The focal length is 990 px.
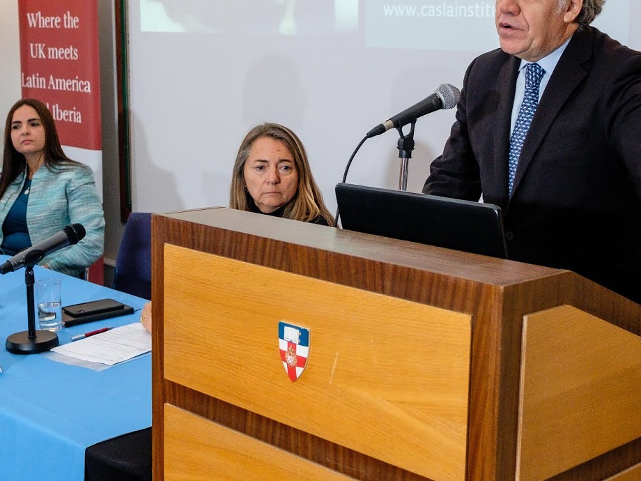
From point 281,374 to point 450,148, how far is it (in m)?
1.21

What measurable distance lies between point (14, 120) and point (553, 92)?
2.49 meters

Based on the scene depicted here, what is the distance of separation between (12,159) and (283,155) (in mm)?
1524

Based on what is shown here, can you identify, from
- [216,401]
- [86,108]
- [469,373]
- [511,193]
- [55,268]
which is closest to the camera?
[469,373]

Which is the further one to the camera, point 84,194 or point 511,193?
point 84,194

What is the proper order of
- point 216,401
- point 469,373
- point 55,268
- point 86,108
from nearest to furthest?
point 469,373
point 216,401
point 55,268
point 86,108

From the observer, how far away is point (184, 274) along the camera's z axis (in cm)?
150

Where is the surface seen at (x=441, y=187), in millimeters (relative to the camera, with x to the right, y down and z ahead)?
(296, -129, 2423)

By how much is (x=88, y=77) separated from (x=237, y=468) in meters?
4.44

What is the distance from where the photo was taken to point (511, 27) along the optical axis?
2.14 metres

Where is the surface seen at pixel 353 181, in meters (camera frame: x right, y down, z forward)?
(0.15, -0.27, 4.46)

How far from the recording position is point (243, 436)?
142 cm

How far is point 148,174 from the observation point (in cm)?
560

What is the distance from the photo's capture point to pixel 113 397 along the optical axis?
7.07 feet

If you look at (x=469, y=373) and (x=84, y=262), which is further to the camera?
(x=84, y=262)

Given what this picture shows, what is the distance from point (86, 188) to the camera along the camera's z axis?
13.1 feet

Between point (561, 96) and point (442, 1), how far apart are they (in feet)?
6.25

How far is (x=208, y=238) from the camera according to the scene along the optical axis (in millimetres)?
1451

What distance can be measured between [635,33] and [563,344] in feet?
8.04

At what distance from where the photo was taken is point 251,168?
3.05 m

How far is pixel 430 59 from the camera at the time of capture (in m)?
4.01

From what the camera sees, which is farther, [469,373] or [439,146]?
[439,146]

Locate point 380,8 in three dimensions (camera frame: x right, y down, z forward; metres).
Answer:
(0.25, -0.99, 4.19)
